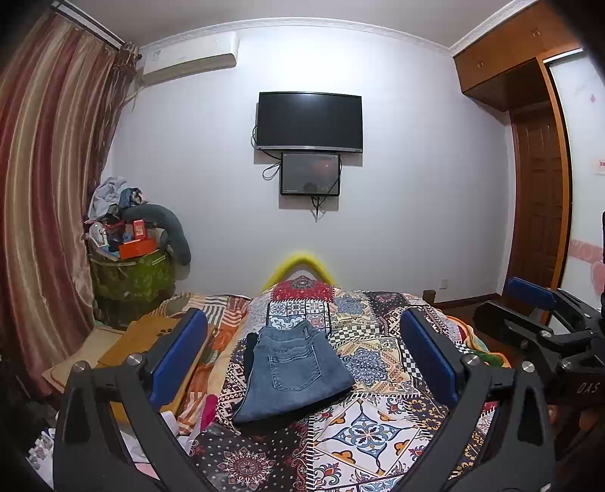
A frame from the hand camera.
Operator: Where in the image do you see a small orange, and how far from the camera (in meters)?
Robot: I don't see any small orange in this image.
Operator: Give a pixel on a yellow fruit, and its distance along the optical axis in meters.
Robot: This image doesn't seem to have a yellow fruit in it.
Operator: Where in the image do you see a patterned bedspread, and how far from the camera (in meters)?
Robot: (374, 420), 0.32 m
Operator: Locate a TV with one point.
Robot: (309, 121)
